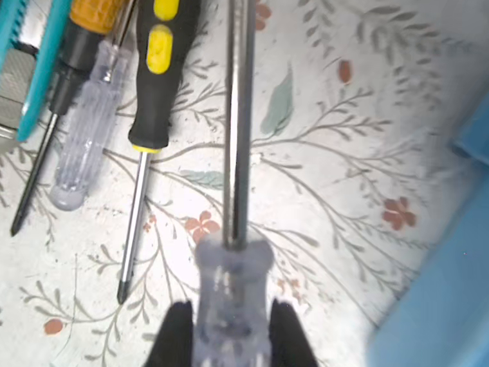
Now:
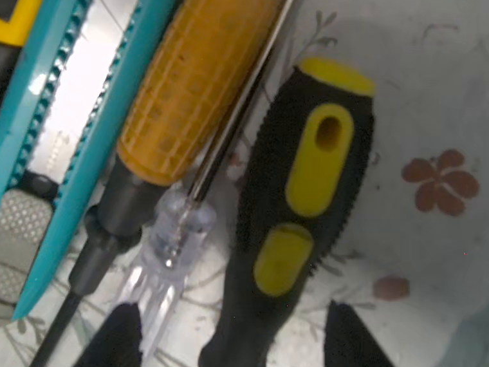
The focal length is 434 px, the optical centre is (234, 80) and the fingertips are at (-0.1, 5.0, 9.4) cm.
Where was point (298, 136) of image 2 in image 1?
out of view
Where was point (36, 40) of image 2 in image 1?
out of view
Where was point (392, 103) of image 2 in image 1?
out of view
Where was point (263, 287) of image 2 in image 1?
[152, 69]
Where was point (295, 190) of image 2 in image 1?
[158, 6]
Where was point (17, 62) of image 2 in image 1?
out of view
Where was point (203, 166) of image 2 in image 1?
[120, 24]
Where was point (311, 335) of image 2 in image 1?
[195, 118]
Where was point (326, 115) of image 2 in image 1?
out of view
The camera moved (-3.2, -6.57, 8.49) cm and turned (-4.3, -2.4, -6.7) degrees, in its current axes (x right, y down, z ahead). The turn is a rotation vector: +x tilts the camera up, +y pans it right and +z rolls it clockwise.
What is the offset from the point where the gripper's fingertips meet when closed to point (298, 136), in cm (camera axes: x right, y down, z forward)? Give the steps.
Same point in image 1: out of view, so can't triangulate
Depth ≈ 9.1 cm
Right of the camera = (x - centre x) · depth / focal length = (298 - 234) · 9.1 / 434 = 1.3 cm
Down from the camera = (y - centre y) · depth / focal length = (136 - 80) · 9.1 / 434 = 1.2 cm
Offset = (right, down, depth) - fingertips = (1.3, 1.2, 9.1) - (-0.1, 5.0, 9.4) = (1.4, -3.8, -0.3) cm
Between the fingers? no
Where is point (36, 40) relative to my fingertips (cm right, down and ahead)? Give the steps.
Same point in image 1: out of view, so can't triangulate
Depth ≈ 10.3 cm
Right of the camera = (x - centre x) · depth / focal length = (36 - 234) · 10.3 / 434 = -4.7 cm
Down from the camera = (y - centre y) · depth / focal length = (40 - 80) · 10.3 / 434 = -0.9 cm
Offset = (right, down, depth) - fingertips = (-4.7, -0.9, 10.3) - (-0.1, 5.0, 9.4) = (-4.6, -5.9, 0.9) cm
Between the fingers? no
